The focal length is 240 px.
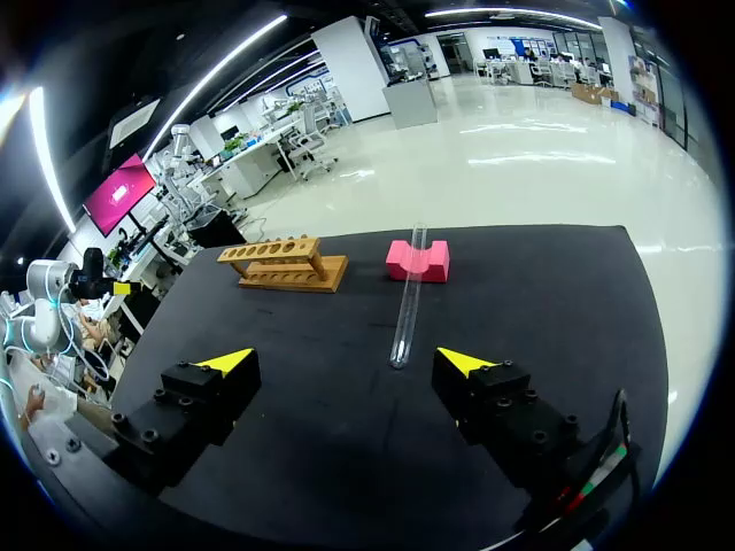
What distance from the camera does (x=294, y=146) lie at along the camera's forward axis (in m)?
3.117

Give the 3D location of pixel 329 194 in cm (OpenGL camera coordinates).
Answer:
(-25.8, 78.7, -252.9)

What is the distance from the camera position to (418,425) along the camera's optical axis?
20.0 cm

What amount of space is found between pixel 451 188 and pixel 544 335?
1883 millimetres

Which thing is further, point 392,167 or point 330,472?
point 392,167

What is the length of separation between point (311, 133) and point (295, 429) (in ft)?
11.058

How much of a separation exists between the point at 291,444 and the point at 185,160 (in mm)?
3179

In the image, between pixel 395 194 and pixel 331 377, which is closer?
pixel 331 377

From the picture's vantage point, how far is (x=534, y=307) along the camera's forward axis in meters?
0.230

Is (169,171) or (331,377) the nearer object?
(331,377)

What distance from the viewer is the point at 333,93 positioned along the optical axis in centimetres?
452.9

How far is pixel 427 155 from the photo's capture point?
2.384m

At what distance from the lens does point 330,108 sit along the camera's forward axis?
4.558 metres

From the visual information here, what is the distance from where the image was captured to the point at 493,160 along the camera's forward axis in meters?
1.905

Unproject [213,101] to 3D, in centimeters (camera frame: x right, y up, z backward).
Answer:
(-356.5, 423.9, -433.1)

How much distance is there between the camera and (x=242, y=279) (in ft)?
1.573

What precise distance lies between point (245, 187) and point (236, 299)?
3651 mm

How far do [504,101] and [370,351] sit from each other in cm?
487.8

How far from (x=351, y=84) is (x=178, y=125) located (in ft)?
11.584

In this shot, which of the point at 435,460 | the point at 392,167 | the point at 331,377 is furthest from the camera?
the point at 392,167

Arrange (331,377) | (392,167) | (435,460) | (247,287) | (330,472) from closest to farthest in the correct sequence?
1. (435,460)
2. (330,472)
3. (331,377)
4. (247,287)
5. (392,167)

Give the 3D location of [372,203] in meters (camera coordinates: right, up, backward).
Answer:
(0.172, 0.561, -2.079)

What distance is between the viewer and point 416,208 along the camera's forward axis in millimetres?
1812
